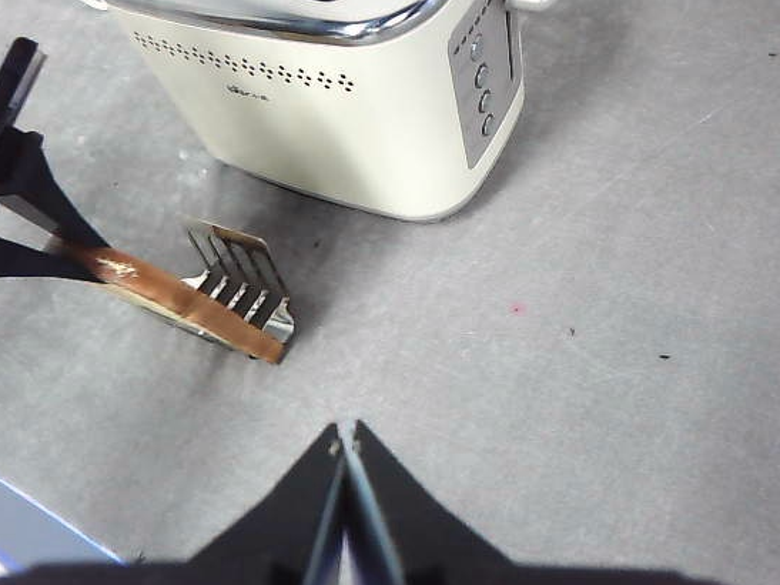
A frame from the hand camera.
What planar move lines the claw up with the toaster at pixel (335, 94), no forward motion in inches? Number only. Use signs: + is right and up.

[-0.2, +2.2]

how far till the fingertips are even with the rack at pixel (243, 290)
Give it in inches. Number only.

14.1

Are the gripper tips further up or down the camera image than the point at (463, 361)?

down

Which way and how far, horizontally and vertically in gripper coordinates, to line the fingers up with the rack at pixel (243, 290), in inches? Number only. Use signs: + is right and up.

[-3.1, -3.4]

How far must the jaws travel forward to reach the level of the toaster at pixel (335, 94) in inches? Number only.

11.1

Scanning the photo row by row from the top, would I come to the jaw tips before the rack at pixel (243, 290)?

no

